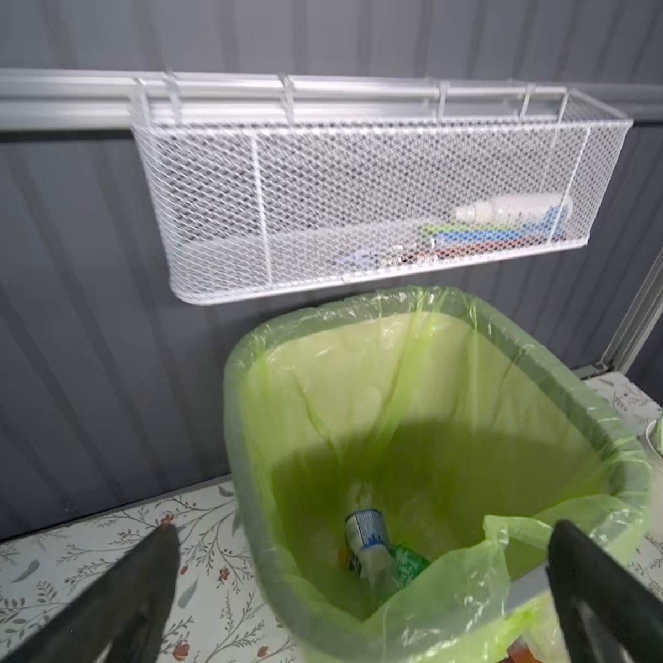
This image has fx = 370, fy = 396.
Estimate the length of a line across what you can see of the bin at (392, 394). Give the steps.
Actual size ≈ 25.2 cm
Opposite edges: (241, 518), (633, 434)
Size in the image = sqrt((633 - 241)^2 + (518 - 434)^2) = 401 px
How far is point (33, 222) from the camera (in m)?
0.311
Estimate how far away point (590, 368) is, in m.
0.782
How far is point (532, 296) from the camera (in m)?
0.606
